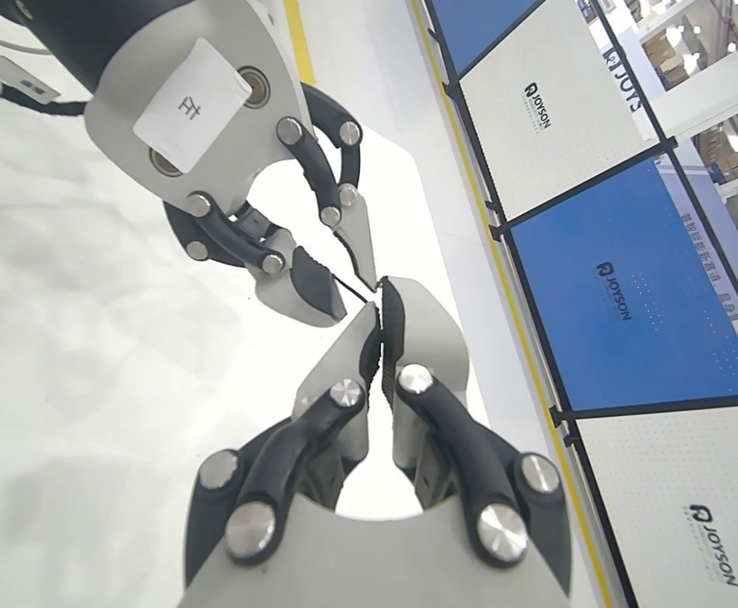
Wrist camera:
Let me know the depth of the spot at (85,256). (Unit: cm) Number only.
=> 25.7
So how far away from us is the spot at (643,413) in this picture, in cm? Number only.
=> 173.8
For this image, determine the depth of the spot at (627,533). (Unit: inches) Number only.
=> 69.1
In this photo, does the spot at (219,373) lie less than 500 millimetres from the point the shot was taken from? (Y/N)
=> Y
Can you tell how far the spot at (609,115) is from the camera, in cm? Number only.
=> 199.4
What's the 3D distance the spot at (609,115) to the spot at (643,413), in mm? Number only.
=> 1838
